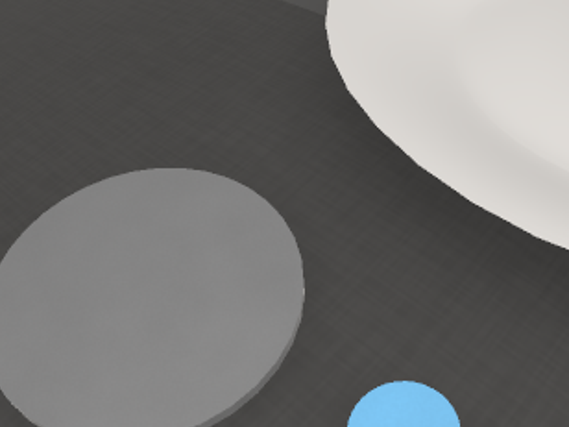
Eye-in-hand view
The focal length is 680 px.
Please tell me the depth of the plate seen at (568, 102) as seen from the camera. About 22.0 cm
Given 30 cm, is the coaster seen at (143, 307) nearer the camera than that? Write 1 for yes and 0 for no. 1
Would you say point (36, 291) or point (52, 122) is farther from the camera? Point (52, 122)
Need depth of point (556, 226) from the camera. About 16.6 cm
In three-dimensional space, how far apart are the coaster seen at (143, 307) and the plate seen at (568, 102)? About 15.7 cm
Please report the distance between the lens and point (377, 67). About 21.8 cm
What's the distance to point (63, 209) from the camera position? About 20.7 cm
